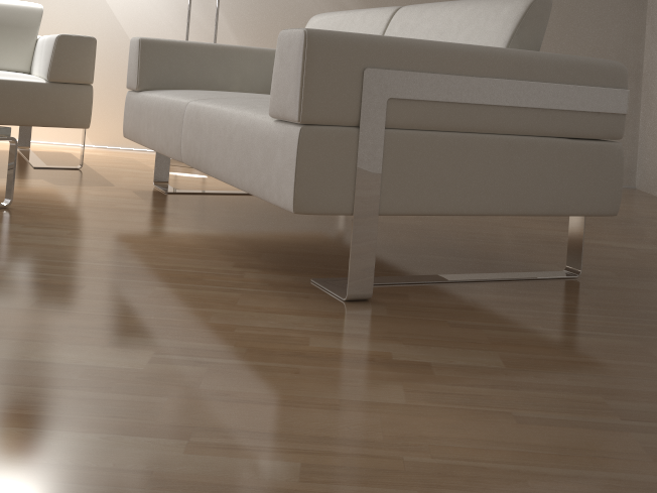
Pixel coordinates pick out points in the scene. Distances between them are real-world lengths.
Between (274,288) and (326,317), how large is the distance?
0.23 meters

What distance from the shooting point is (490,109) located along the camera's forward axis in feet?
6.61

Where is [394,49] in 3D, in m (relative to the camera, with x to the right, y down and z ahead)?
(0.14, -0.42, 1.89)

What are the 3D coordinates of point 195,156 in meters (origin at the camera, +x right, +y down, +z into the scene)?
(-0.37, -0.25, 2.49)

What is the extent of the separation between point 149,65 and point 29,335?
1.85 meters

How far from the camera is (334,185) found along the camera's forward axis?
1.89m

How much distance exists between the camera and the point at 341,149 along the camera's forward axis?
188 cm

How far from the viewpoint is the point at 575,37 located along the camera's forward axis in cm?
475

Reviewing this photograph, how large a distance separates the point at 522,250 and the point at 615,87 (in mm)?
712

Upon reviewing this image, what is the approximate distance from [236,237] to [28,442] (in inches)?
57.2

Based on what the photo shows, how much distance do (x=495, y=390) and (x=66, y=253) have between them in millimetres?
1189

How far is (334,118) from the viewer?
186 centimetres

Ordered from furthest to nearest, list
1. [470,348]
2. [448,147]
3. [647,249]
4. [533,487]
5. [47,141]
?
1. [47,141]
2. [647,249]
3. [448,147]
4. [470,348]
5. [533,487]

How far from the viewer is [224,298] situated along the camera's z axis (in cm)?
191

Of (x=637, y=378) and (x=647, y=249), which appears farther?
(x=647, y=249)

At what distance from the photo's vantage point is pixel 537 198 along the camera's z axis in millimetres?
2117

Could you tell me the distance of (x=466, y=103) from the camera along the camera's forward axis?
199 cm

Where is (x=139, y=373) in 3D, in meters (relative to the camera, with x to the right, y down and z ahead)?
(-0.29, 0.19, 1.44)

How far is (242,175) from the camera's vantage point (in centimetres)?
214

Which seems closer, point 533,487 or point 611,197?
point 533,487

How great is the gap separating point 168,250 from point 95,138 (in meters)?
2.75

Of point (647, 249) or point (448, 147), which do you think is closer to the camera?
point (448, 147)

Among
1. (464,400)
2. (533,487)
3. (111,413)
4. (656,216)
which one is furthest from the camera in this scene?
(656,216)
